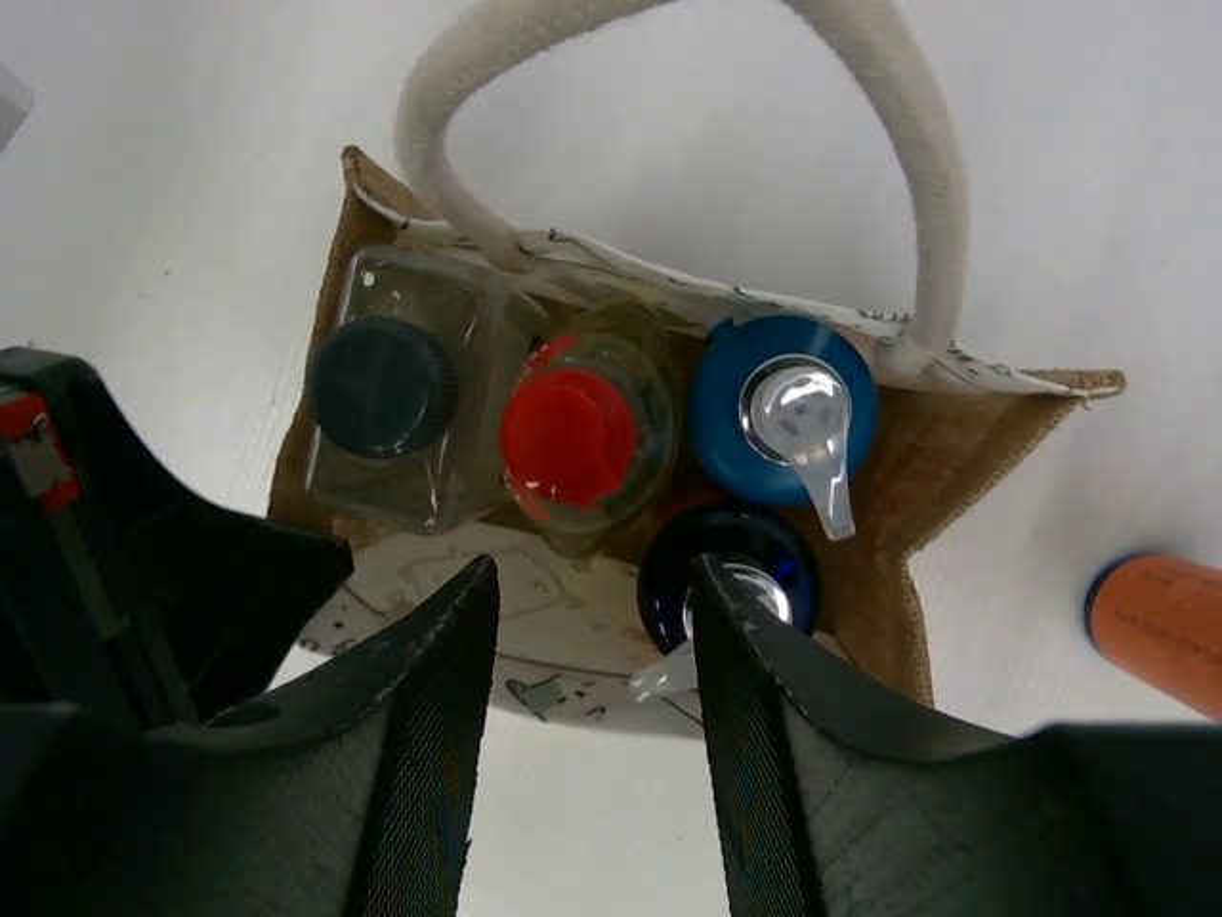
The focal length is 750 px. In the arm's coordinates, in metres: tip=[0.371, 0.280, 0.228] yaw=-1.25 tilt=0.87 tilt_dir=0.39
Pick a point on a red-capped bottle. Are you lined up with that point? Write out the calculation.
Red-capped bottle: pixel (592, 415)
Spot straight below the gripper: (612, 538)
Offset right in the picture ≈ -0.001 m
Offset up in the picture ≈ 0.030 m
Picture right, in the arm's axes = (cos(yaw), sin(yaw)) = (cos(-1.25), sin(-1.25)) = (0.315, -0.949)
Picture up, in the arm's axes = (-sin(yaw), cos(yaw)) = (0.949, 0.315)
Move = offset right × picture right + offset up × picture up = -0.001 × (0.315, -0.949) + 0.030 × (0.949, 0.315) = (0.028, 0.010) m
Goal = tip + move = (0.371, 0.280) + (0.028, 0.010) = (0.399, 0.290) m
Length of the move = √(0.028² + 0.010²) = 0.030 m
Lined up (within 0.02 m)? 0.030 ≥ 0.02, so no
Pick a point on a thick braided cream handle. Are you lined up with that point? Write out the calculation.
Thick braided cream handle: pixel (493, 37)
Spot straight below the gripper: (612, 538)
Offset right in the picture ≈ -0.010 m
Offset up in the picture ≈ 0.081 m
Picture right, in the arm's axes = (cos(yaw), sin(yaw)) = (cos(-1.25), sin(-1.25)) = (0.315, -0.949)
Picture up, in the arm's axes = (-sin(yaw), cos(yaw)) = (0.949, 0.315)
Move = offset right × picture right + offset up × picture up = -0.010 × (0.315, -0.949) + 0.081 × (0.949, 0.315) = (0.074, 0.035) m
Goal = tip + move = (0.371, 0.280) + (0.074, 0.035) = (0.445, 0.315) m
Length of the move = √(0.074² + 0.035²) = 0.082 m
Lined up (within 0.02 m)? 0.082 ≥ 0.02, so no
